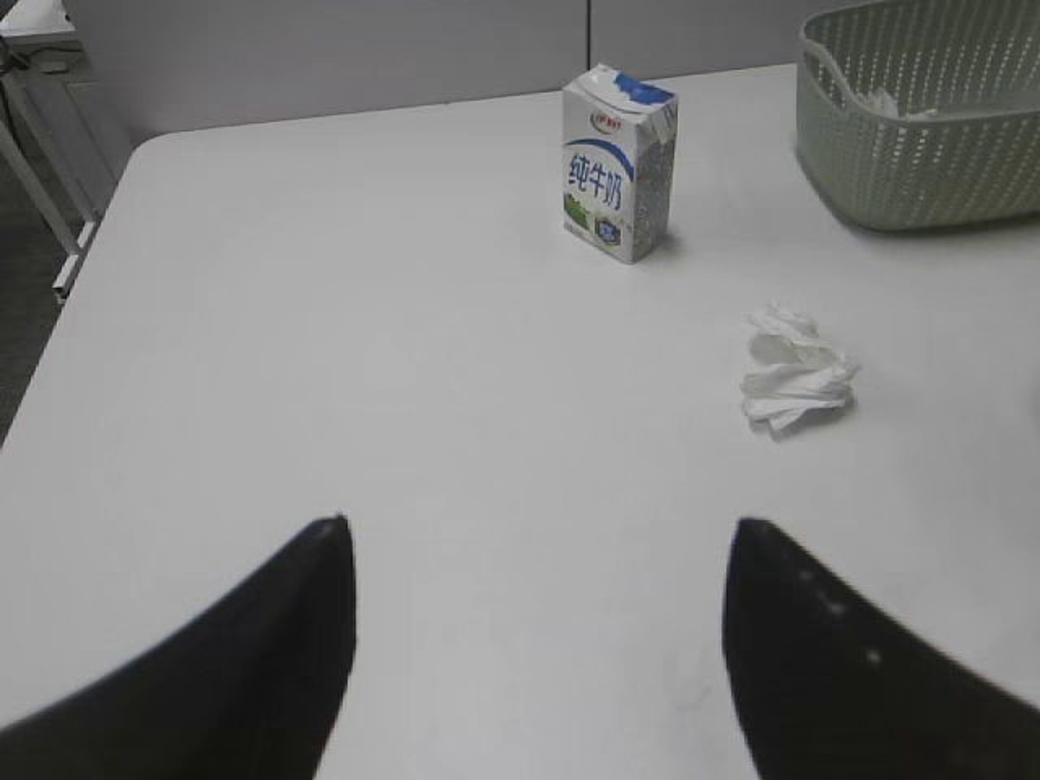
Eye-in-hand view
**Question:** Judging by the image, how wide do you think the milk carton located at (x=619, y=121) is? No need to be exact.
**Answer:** 7 cm

